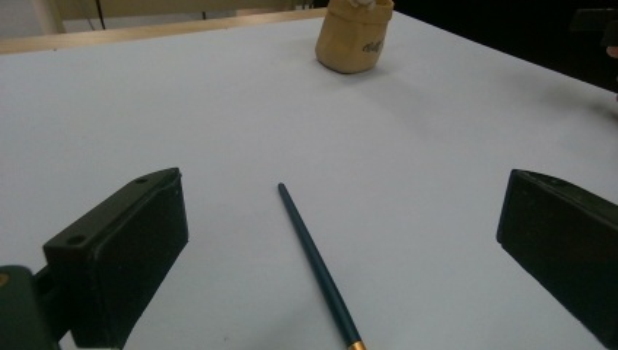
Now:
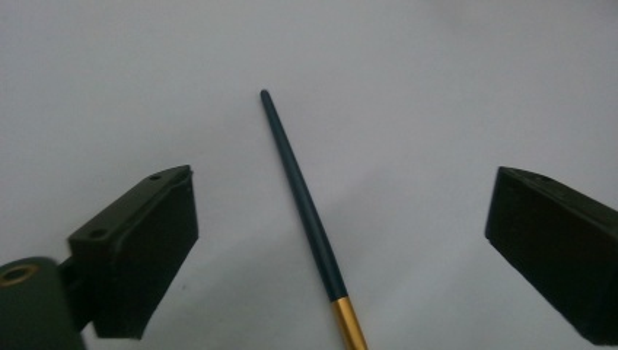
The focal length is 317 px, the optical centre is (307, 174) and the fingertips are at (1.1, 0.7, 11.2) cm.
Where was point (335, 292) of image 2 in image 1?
[351, 337]
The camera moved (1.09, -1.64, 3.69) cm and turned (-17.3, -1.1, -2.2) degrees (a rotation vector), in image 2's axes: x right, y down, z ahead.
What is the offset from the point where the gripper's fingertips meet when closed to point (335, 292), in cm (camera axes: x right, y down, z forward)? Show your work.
Match in image 1: (351, 337)
Lens distortion: small
With the camera's turn undone = (351, 337) rotated by (17.3, 1.1, 2.2) degrees = (349, 231)
Parallax in y = 231 - 292 = -61 px
Pixels from centre = 231 - 174 = 57 px
Depth = (focal length * move down - pixels from centre * move ahead) / parallax = (317 * (-1.64) - 57 * 3.69) / (-61) = (-519.88 - 210.33) / (-61) = -730.21 / (-61) = 12.0 cm
Right of the camera = (x - centre x) * depth / focal length = (335 - 307) * 12.0 / 317 = 1.1 cm
Down from the camera = (y - centre y) * depth / focal length = (292 - 174) * 12.0 / 317 = 4.5 cm
Offset = (right, down, depth) - fingertips = (1.1, 4.5, 12.0) - (1.1, 0.7, 11.2) = (0.0, 3.8, 0.8) cm
Would closing now pinch that exact spot? no
